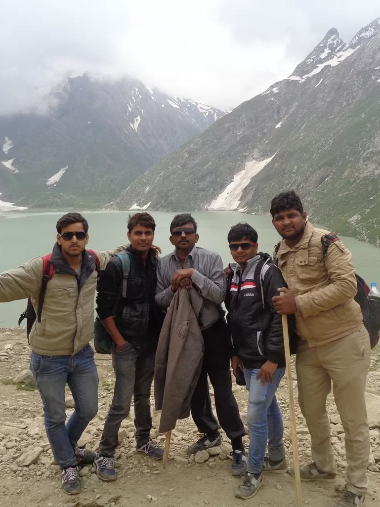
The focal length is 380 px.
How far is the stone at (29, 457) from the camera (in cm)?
497.3
